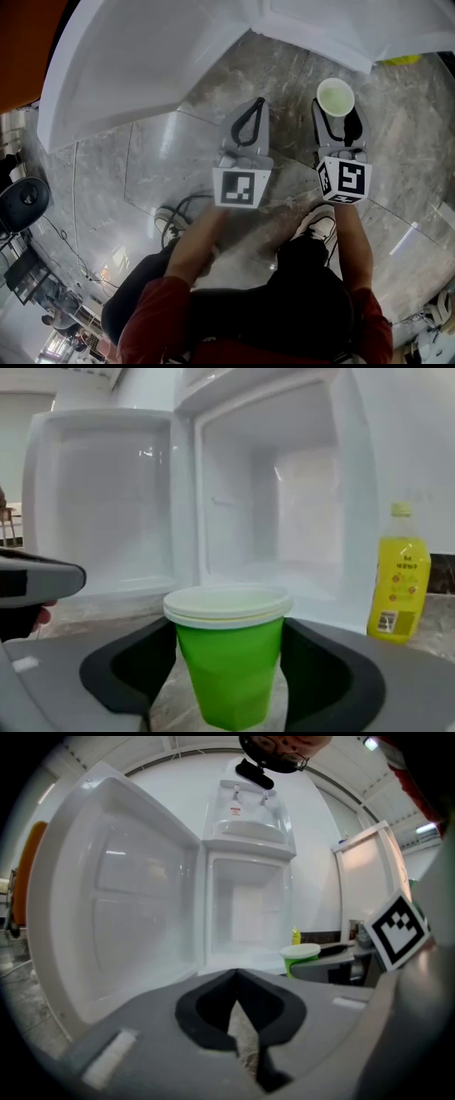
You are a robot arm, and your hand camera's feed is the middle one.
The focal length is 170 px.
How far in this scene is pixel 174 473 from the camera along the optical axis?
0.282 m

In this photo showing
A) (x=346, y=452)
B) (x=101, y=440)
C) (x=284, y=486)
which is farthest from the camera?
(x=284, y=486)

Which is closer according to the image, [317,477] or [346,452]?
[346,452]

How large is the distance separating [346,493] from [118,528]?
1.172ft

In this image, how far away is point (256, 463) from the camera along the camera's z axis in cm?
38.4

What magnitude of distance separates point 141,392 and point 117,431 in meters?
1.996

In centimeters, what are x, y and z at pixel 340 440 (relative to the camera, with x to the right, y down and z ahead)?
(13.0, -12.4, 15.1)

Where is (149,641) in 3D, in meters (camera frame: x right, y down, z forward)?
(-0.034, 0.040, 0.067)

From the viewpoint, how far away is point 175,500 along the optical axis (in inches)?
11.37

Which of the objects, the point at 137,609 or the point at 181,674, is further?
the point at 137,609

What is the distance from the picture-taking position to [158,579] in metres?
0.312

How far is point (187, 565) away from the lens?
311 mm

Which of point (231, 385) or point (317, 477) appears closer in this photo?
point (231, 385)

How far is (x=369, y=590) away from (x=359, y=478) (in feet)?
0.412

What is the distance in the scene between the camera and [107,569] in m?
0.283

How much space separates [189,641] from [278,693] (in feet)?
0.469

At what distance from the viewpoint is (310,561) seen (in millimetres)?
344

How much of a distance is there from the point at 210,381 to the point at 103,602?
0.437 m

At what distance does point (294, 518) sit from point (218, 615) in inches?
13.27

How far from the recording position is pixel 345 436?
5.78 inches

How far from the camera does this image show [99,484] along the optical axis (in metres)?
0.259

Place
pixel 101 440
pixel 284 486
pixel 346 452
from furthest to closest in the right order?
pixel 284 486 > pixel 101 440 > pixel 346 452

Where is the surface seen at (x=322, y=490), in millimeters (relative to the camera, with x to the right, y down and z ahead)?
(196, -118, 311)
